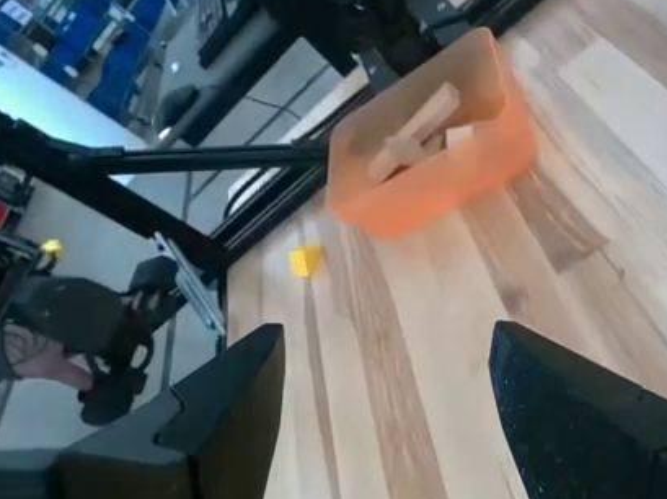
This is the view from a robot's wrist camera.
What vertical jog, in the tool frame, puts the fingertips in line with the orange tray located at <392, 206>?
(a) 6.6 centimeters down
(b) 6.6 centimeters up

a

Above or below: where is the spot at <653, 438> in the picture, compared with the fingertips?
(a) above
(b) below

b

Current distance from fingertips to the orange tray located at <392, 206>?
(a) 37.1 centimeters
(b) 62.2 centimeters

a

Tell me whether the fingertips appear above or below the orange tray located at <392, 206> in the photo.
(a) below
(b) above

a

